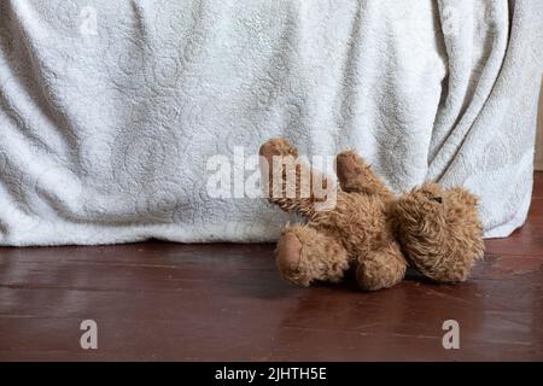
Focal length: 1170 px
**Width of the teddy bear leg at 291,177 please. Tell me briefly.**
Probably around 0.06 m.

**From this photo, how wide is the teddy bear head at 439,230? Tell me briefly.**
Approximately 0.12 m.

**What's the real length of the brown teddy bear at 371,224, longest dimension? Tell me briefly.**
0.27 m, roughly.

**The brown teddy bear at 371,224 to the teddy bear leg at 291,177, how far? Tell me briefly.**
Close to 0.11 m.

